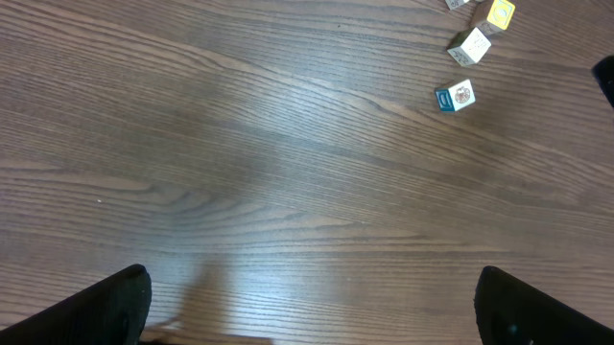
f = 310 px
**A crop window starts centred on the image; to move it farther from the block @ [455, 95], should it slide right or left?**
Left

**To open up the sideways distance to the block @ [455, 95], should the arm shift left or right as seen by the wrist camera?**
Left

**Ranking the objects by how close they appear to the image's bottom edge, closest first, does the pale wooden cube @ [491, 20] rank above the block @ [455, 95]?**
No

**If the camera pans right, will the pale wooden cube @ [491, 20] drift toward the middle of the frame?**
Yes

